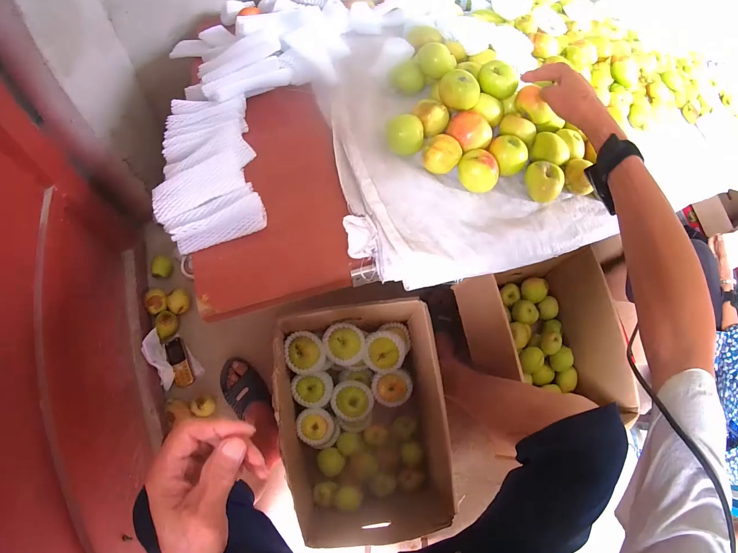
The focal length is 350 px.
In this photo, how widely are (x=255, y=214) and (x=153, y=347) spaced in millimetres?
521

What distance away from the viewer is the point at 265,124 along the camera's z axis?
520mm

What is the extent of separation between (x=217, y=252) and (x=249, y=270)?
55 mm

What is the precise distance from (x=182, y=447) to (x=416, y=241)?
0.336 metres

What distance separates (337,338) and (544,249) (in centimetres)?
40.0

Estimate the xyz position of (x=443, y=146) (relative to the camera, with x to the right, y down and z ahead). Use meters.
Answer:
(0.101, -0.178, 0.446)

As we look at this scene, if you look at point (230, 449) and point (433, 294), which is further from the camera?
point (433, 294)

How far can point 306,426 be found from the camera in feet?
2.109

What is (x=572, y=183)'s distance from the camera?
0.477 metres

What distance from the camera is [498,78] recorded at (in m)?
0.456

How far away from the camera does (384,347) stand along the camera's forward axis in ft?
2.151

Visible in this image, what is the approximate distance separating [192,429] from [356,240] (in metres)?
0.287

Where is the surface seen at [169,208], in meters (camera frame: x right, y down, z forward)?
(-0.255, -0.088, 0.389)

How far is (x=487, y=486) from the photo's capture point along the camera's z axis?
71.3cm

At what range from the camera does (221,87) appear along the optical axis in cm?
43.3

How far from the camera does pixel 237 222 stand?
421 mm

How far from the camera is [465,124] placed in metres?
0.464

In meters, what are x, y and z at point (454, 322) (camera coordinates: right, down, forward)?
(0.196, 0.105, 0.784)

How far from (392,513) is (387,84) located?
78.4 cm
